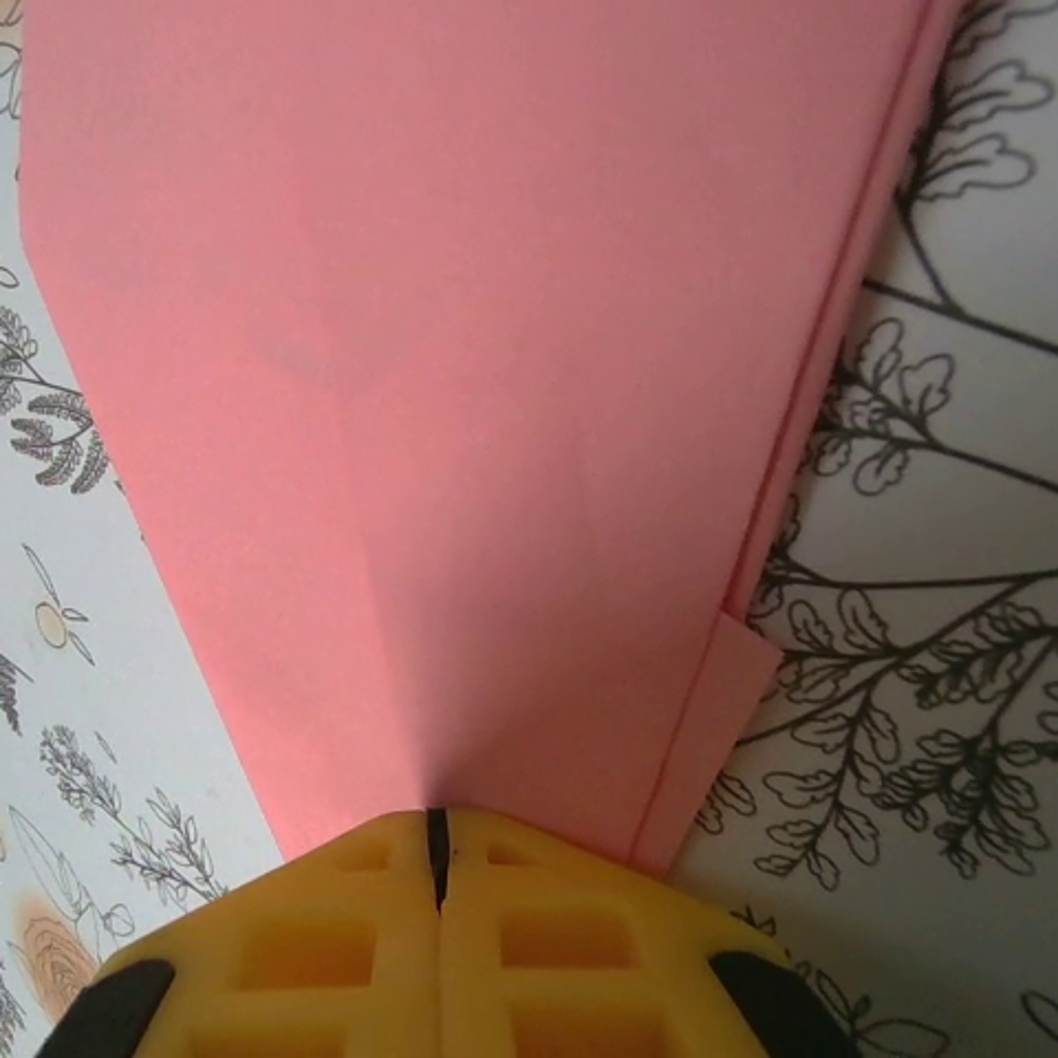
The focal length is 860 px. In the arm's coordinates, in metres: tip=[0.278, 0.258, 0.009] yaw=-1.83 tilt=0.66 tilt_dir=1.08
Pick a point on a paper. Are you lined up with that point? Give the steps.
Paper: at (468, 375)
Spot straight below the gripper: (445, 852)
Offset right in the image ≈ 0.005 m
Offset up in the image ≈ 0.052 m
Image right, in the arm's axes = (cos(yaw), sin(yaw)) = (cos(-1.83), sin(-1.83)) = (-0.256, -0.967)
Image up, in the arm's axes = (-sin(yaw), cos(yaw)) = (0.967, -0.256)
Move = offset right × image right + offset up × image up = 0.005 × (-0.256, -0.967) + 0.052 × (0.967, -0.256) = (0.049, -0.018) m
Target = tip + move = (0.278, 0.258) + (0.049, -0.018) = (0.327, 0.240) m
Distance to move = √(0.049² + (-0.018)²) = 0.052 m
Lined up (within 0.02 m)? 0.052 ≥ 0.02, so no
